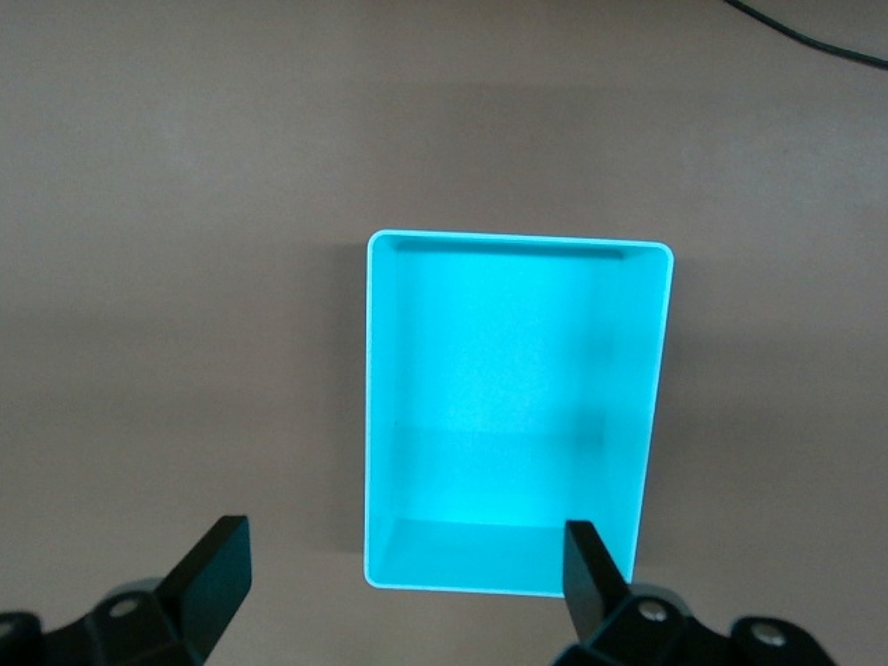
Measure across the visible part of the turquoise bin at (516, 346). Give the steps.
Physical size: about 32.6 cm
Edge pixels: (504, 593), (521, 236)
Size in the image = sqrt((521 - 504)^2 + (593 - 236)^2) = 357 px
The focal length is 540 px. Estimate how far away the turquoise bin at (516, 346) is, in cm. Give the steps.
Depth = focal length * physical size / size in the image = 540 * 32.6 / 357 = 49.3 cm
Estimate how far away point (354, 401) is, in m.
0.55
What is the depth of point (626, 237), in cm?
51.1
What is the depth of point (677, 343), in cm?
52.9
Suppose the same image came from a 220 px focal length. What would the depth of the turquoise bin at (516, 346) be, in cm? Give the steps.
Depth = focal length * physical size / size in the image = 220 * 32.6 / 357 = 20.1 cm
